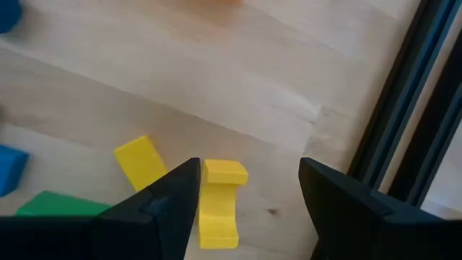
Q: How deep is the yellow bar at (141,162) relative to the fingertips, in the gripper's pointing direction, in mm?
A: 51 mm
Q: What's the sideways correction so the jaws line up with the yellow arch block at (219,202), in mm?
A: 19 mm left
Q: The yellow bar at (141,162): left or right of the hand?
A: Left
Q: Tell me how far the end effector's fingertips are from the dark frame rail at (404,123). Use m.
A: 0.175 m
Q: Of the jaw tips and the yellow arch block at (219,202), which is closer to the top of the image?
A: The jaw tips
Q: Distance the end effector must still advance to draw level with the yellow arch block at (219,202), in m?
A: 0.055 m
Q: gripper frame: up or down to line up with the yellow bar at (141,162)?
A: Down
